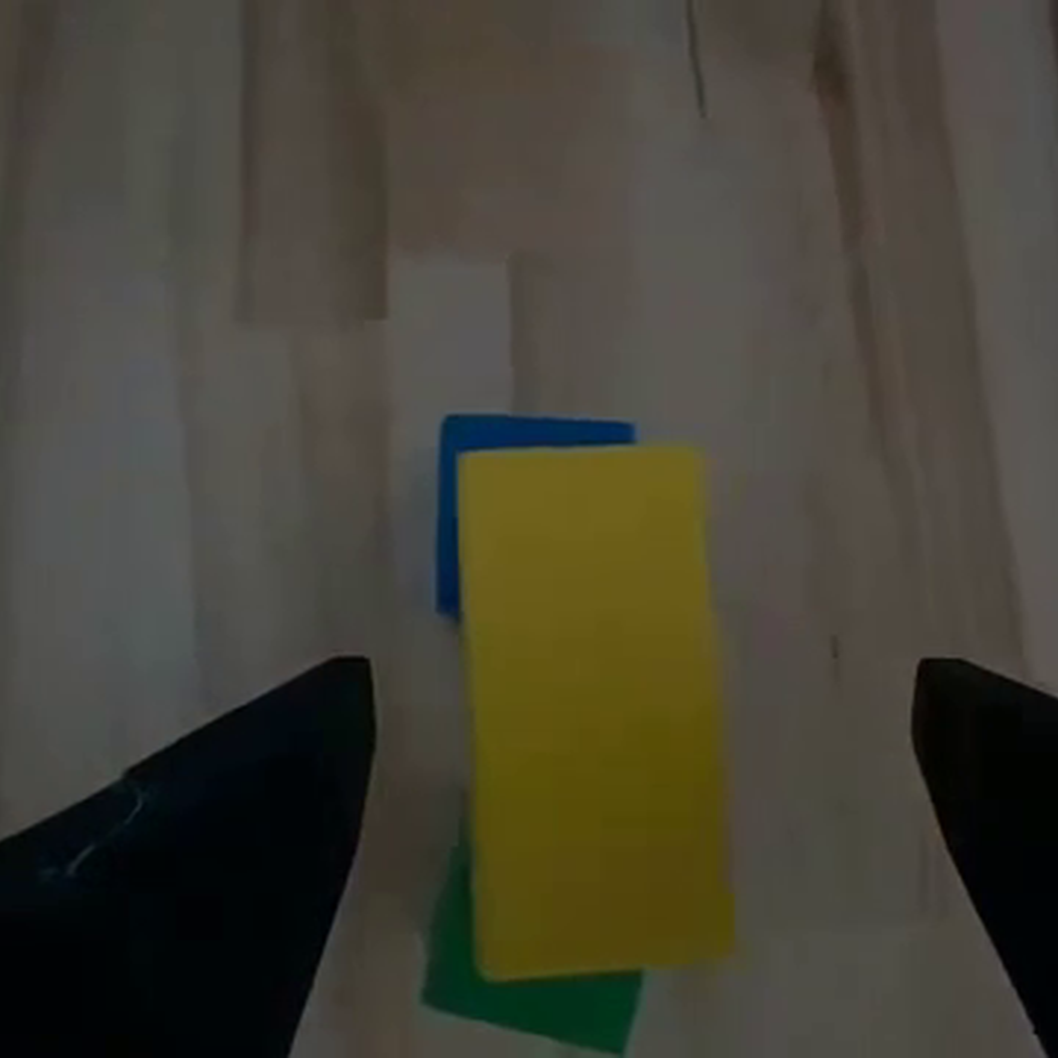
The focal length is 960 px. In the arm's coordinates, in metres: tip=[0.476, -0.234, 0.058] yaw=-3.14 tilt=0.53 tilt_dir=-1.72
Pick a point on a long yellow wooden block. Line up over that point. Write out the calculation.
Long yellow wooden block: pixel (592, 706)
Going straight down, the gripper lands at: (647, 695)
Error right in the picture ≈ -0.007 m
Error up in the picture ≈ -0.001 m
Picture right, in the arm's axes = (cos(yaw), sin(yaw)) = (cos(-3.14), sin(-3.14)) = (-1.000, -0.002)
Picture up, in the arm's axes = (-sin(yaw), cos(yaw)) = (0.002, -1.000)
Move = error right × picture right + error up × picture up = -0.007 × (-1.000, -0.002) + (-0.001) × (0.002, -1.000) = (0.007, 0.001) m
Target = tip + move = (0.476, -0.234) + (0.007, 0.001) = (0.483, -0.233) m
Length of the move = √(0.007² + 0.001²) = 0.007 m
Lined up before moving (within 0.02 m)? 0.007 < 0.02, so yes
